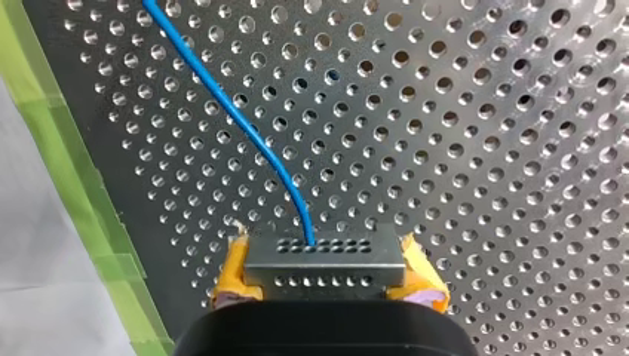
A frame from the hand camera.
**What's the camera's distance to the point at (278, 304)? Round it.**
Somewhere near 9 cm.

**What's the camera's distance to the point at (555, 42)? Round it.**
Somewhere near 23 cm.

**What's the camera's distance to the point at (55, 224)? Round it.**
Somewhere near 36 cm.

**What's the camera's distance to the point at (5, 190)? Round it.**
Somewhere near 36 cm.

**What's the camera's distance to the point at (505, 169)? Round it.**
Somewhere near 27 cm.

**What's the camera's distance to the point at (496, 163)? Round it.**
Somewhere near 27 cm.

